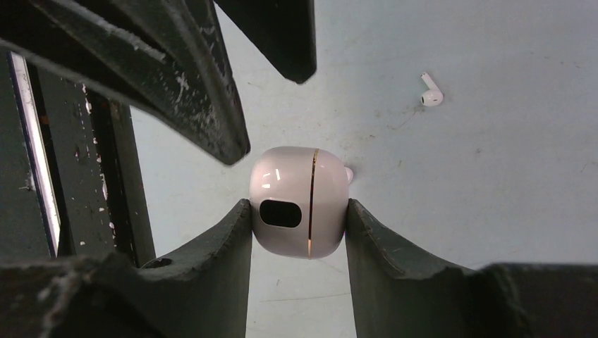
will need to grip the charging case near column 300, row 203, how wide is it
(in centimeters)
4.2 centimetres
Tell me: the table near column 493, row 212 or the charging case near column 300, row 203, which is nearer the camera?
the charging case
dist the charging case near column 300, row 203 to the table near column 493, row 212? (in centimeters)
25.4 centimetres
